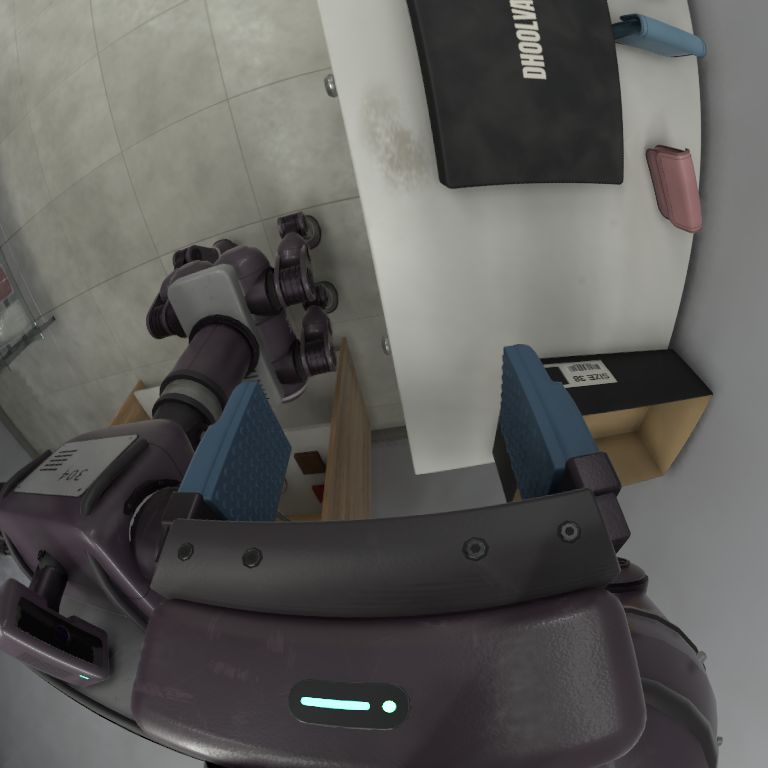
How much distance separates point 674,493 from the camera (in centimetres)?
46.2

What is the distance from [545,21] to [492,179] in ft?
0.592

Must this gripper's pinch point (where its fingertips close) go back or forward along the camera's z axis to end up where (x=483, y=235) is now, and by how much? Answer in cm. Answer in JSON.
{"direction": "forward", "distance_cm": 22.1}

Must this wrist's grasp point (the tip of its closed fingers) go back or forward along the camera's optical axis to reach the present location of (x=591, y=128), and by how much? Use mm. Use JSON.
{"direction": "forward", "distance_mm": 110}

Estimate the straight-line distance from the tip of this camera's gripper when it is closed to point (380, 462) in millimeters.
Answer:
1635

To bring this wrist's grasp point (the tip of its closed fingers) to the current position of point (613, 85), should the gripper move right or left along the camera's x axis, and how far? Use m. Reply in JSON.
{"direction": "right", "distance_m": 0.224}

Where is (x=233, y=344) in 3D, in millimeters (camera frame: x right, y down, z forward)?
(-344, -90, 760)

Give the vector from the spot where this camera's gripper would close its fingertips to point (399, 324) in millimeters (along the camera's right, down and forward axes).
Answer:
(18, -78, 290)

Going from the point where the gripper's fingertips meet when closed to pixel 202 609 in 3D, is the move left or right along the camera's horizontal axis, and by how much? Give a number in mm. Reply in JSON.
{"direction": "left", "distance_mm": 36}

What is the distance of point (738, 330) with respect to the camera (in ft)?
0.961

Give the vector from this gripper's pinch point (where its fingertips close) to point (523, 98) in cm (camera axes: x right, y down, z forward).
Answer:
(12.6, -26.5, 9.9)

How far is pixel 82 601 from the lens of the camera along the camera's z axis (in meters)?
0.298

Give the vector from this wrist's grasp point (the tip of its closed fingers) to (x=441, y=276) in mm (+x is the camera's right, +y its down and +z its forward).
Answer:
(64, -128, 252)

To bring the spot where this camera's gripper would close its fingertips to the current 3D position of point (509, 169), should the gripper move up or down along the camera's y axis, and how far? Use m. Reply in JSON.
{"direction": "up", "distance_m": 0.208}

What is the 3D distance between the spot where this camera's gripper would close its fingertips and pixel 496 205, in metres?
0.304

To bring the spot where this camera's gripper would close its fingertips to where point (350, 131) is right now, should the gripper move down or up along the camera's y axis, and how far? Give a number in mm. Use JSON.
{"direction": "up", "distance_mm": 250}

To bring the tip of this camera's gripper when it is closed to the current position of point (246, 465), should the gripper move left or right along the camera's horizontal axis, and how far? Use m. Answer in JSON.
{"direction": "left", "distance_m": 0.044}

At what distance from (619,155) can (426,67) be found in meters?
0.211

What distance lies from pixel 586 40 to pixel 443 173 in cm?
21.5

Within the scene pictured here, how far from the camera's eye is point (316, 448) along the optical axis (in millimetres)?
1201
